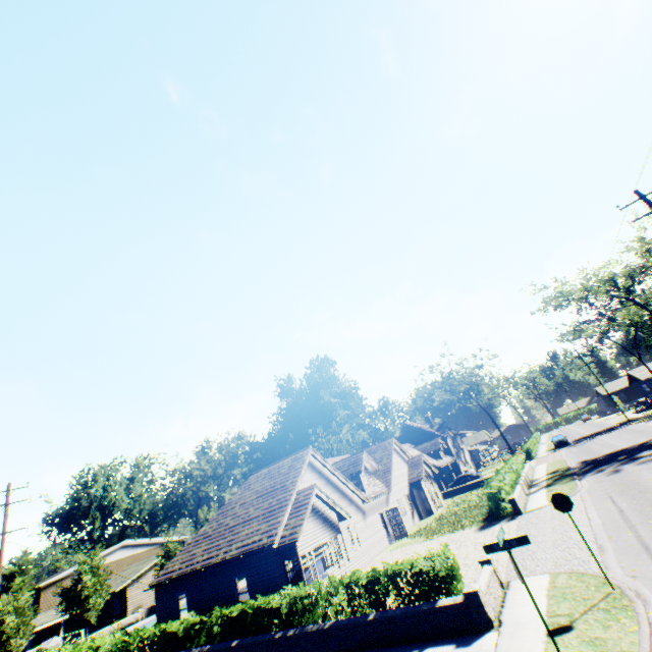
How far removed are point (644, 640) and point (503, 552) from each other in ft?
29.0

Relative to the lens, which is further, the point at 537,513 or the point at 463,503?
the point at 463,503

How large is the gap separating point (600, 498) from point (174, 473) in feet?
223

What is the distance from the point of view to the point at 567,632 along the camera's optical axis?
739 centimetres

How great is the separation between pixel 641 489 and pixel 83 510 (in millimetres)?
90620

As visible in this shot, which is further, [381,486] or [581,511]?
[381,486]

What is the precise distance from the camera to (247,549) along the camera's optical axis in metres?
16.9

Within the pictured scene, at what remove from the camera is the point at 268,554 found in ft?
53.8

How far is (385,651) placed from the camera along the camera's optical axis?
376 inches

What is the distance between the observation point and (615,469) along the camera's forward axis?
849 inches

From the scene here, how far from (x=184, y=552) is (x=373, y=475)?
17014mm

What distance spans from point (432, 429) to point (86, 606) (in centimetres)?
4818

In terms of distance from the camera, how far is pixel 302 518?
55.2 feet

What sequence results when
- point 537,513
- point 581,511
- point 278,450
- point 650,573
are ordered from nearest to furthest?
point 650,573 < point 581,511 < point 537,513 < point 278,450

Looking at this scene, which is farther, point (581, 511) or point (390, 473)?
point (390, 473)

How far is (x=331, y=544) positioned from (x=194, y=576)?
26.4 ft

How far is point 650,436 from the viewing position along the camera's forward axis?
28.5 m

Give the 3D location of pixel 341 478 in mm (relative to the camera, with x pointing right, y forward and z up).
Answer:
(1136, 23453, -10957)

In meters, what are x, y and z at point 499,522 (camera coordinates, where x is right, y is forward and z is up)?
(10.33, 19.39, -11.66)

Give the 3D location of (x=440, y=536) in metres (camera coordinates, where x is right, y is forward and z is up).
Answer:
(7.54, 21.44, -13.83)

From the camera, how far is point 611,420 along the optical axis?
60.0m

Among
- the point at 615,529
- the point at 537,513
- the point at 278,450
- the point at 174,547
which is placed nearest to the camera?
the point at 615,529

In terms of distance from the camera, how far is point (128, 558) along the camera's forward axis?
49.6 metres
